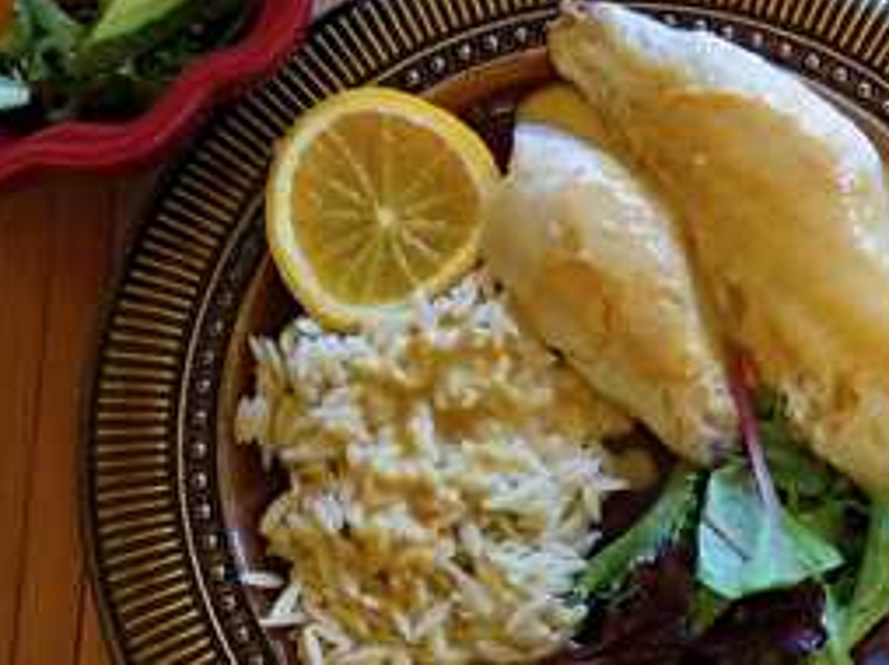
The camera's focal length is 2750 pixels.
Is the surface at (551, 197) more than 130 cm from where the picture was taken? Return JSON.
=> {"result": false}
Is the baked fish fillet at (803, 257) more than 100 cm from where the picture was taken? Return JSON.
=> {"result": false}
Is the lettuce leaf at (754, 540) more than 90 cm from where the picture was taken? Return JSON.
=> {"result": false}
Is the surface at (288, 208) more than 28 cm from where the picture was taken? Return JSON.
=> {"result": true}
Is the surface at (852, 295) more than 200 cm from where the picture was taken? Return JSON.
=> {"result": false}
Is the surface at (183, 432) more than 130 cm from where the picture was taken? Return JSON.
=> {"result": false}
